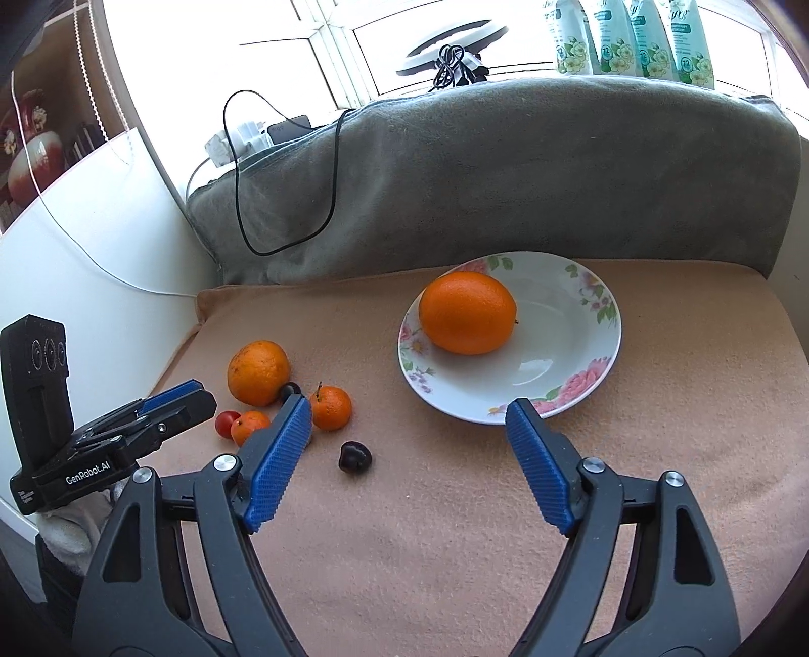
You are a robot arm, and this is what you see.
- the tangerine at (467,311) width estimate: 7.5 centimeters
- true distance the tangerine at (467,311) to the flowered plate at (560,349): 8.1 centimeters
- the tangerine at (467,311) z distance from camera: 21.9 centimeters
